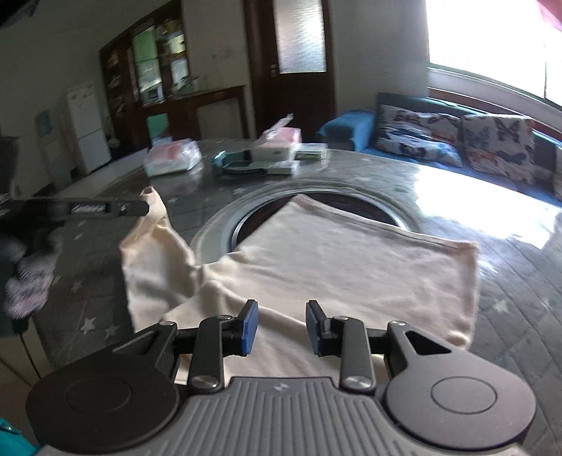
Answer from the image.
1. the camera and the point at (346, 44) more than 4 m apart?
no
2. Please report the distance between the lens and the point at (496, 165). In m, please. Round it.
approximately 1.26 m
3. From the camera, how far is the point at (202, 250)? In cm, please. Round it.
approximately 34 cm
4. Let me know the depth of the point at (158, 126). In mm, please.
approximately 2873 mm
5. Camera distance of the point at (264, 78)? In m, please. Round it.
approximately 2.30 m
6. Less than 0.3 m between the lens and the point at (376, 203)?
no
